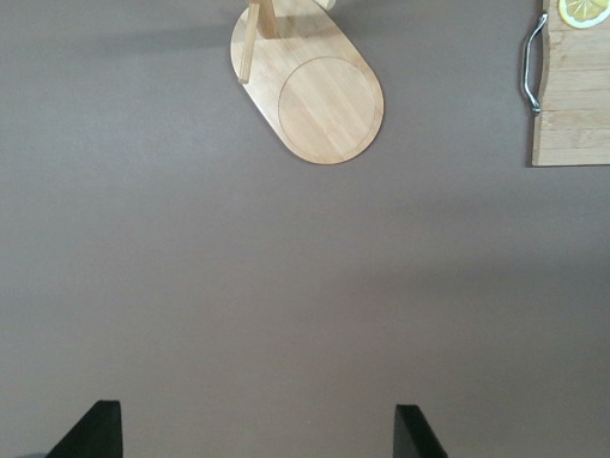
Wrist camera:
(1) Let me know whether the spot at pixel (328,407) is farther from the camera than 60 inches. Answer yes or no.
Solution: no
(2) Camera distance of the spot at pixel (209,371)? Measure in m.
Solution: 0.64
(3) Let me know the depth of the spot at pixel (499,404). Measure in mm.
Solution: 642
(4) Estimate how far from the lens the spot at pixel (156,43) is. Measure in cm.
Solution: 58
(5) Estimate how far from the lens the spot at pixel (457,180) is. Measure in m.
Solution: 0.60
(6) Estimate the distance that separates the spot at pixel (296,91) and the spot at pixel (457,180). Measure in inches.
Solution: 9
